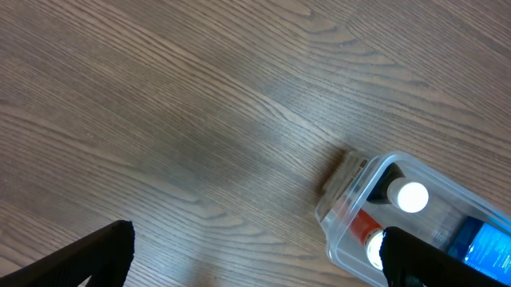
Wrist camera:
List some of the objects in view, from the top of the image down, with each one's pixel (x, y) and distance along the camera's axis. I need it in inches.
black bottle with white cap: [393, 187]; 9.6 in
clear plastic bin: [449, 204]; 14.4 in
red bottle with white cap: [369, 233]; 8.9 in
blue package: [480, 245]; 13.5 in

